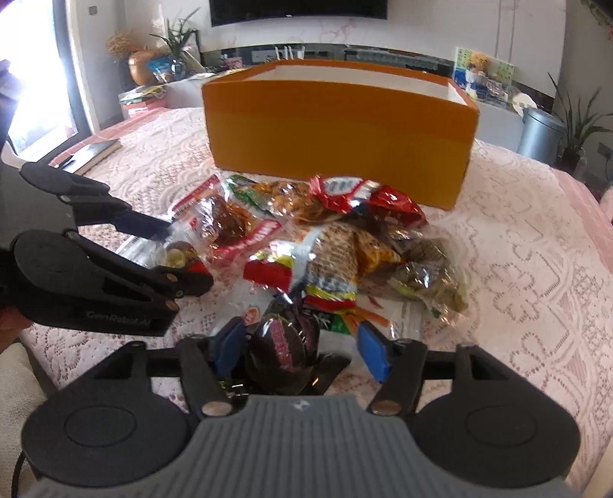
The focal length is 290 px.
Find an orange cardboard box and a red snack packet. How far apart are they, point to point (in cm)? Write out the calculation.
Orange cardboard box: at (399, 128), depth ≈ 23.6 cm
Red snack packet: at (341, 194), depth ≈ 19.2 cm
Gap in the image plane ≈ 9.8 cm
Depth gap = 23.6 − 19.2 = 4.4 cm
Distance = √(gap in the image plane² + depth gap²) = √(9.8² + 4.4²) = 10.7 cm
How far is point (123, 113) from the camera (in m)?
1.92
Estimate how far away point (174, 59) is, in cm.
162.4
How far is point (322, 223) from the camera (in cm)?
19.1
